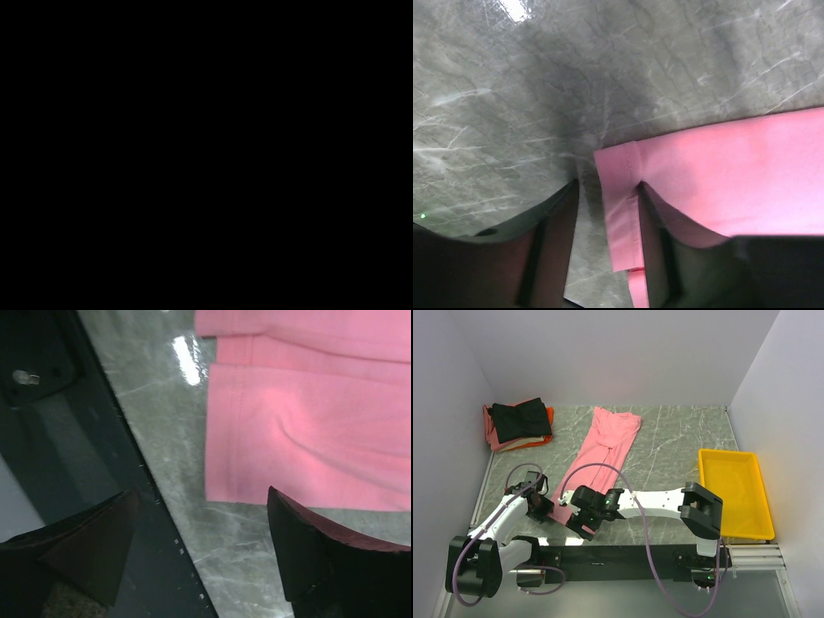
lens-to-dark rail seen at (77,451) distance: 0.20 m
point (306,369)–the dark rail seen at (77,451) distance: 0.18 m
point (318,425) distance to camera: 0.17 m
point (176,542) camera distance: 0.22 m
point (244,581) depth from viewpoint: 0.22 m
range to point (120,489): 0.21 m
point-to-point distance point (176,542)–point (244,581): 0.07 m
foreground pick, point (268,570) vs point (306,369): point (306,369)
